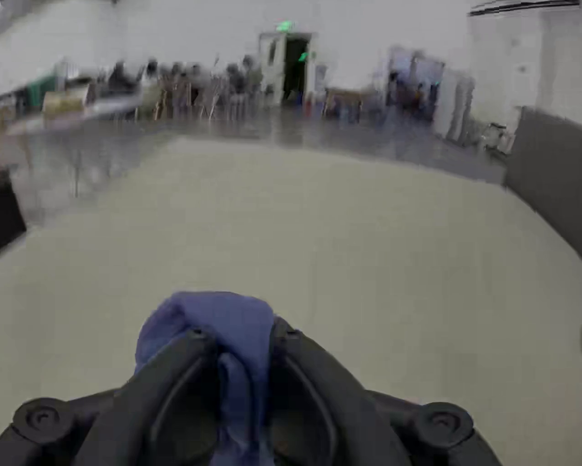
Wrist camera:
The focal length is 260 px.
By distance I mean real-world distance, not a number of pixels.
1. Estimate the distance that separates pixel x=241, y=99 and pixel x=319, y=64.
2.86 m
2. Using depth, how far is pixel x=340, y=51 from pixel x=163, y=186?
7.02 m
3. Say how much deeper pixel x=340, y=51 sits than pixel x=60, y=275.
5.36 m
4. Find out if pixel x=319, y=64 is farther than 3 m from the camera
yes
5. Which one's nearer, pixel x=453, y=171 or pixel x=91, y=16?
pixel x=453, y=171
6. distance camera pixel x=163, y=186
0.84 m
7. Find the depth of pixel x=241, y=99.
4.74 m
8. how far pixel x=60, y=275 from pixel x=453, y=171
5.11 m
